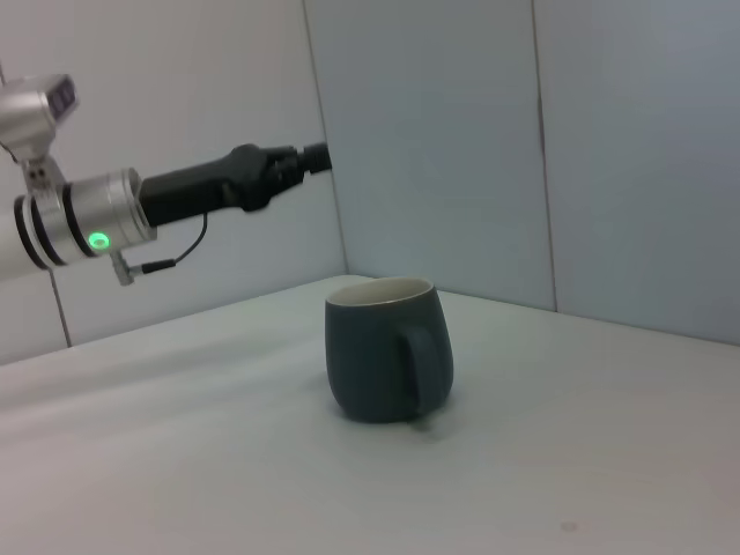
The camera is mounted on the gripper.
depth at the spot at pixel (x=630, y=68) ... 561 millimeters.
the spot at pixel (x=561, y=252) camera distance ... 670 millimeters.
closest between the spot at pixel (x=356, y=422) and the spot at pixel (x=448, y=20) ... The spot at pixel (x=356, y=422).
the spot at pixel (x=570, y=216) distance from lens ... 649 millimeters.
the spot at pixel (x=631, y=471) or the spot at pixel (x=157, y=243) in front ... The spot at pixel (x=631, y=471).
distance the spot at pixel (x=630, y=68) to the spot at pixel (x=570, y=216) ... 142 millimeters.
